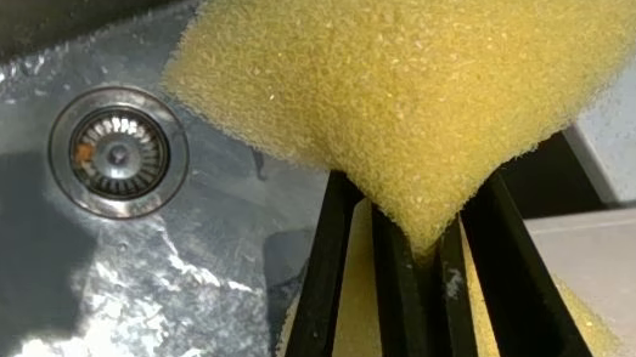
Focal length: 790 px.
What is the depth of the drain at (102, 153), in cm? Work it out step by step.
Actual size ≈ 10.7 cm
Endpoints: (50, 153), (186, 153)
Size in pixels = 186 - 50 = 136 px
Depth = focal length * actual size / size in pixels = 790 * 10.7 / 136 = 62.2 cm
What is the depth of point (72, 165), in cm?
62.4
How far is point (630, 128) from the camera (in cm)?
55.9
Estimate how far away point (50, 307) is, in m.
0.587
